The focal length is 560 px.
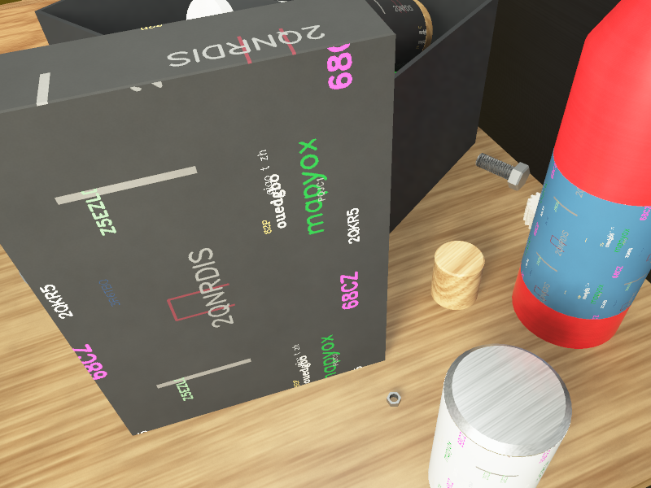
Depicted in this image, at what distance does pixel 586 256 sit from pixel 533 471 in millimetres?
157

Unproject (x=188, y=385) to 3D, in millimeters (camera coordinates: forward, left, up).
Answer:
(395, 97, -100)

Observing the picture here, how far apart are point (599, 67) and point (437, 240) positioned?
0.845 feet

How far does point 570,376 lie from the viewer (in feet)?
1.419

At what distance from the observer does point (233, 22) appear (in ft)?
0.892

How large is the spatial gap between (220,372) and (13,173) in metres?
0.204

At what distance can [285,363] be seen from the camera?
0.413 m

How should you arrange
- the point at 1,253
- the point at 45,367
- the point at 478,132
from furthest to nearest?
the point at 478,132, the point at 1,253, the point at 45,367

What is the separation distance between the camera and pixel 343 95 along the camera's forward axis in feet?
0.882

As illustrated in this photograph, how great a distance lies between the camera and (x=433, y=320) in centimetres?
47.7

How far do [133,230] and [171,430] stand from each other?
0.657ft

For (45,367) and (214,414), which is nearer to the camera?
(214,414)

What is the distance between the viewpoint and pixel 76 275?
0.297 meters

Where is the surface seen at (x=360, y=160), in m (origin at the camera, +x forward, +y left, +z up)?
(0.300, -0.019, 0.045)

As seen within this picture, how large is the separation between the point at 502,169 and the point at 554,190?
0.709 feet

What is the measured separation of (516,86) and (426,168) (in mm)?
514

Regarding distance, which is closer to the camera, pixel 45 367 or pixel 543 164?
pixel 45 367

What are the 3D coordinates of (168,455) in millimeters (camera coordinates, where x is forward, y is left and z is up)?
(408, 115, -155)

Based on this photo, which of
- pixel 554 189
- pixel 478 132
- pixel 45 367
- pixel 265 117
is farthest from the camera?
pixel 478 132

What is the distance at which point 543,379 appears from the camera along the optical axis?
0.978ft

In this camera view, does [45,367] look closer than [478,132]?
Yes

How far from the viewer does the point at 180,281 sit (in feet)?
1.057

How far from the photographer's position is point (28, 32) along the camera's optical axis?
30.41 inches
